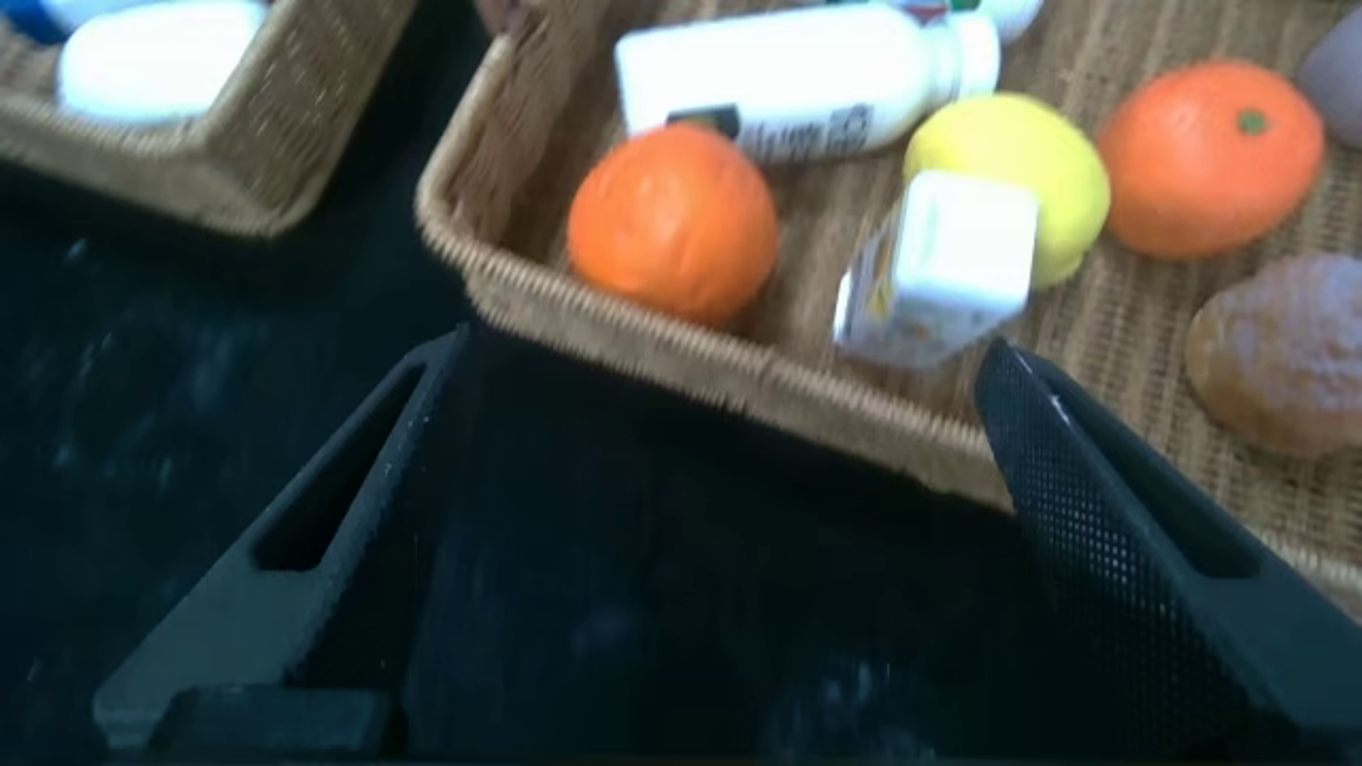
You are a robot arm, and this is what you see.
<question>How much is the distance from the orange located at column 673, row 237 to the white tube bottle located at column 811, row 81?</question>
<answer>9.3 cm or so.</answer>
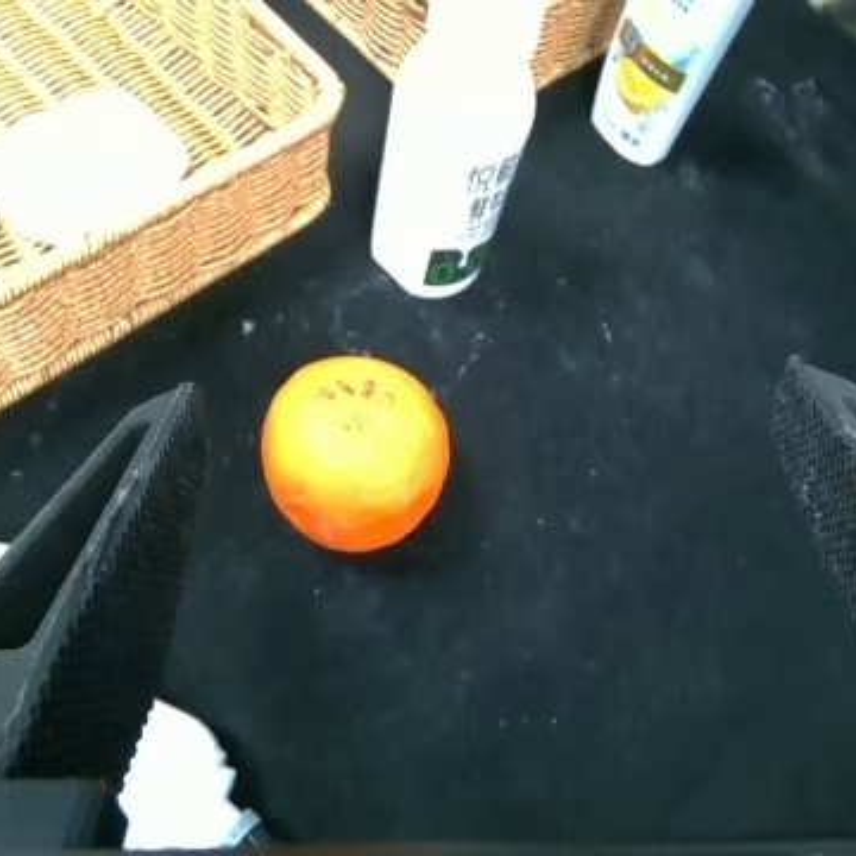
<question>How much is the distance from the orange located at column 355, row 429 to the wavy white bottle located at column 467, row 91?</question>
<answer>13.6 cm or so.</answer>
